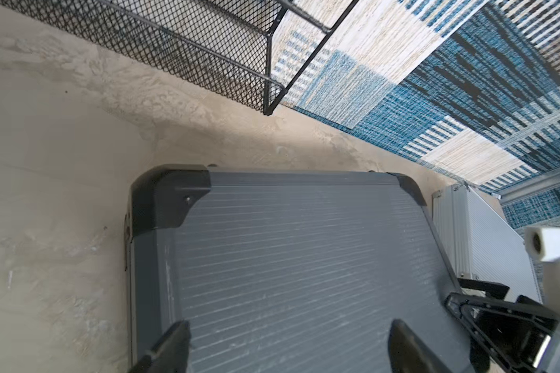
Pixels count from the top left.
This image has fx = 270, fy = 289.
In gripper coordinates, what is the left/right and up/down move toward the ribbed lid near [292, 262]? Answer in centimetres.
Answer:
0.1cm right, then 4.4cm down.
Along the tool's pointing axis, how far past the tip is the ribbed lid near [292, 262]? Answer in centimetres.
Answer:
8.1cm.
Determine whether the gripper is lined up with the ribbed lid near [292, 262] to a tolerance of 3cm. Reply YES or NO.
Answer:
NO.
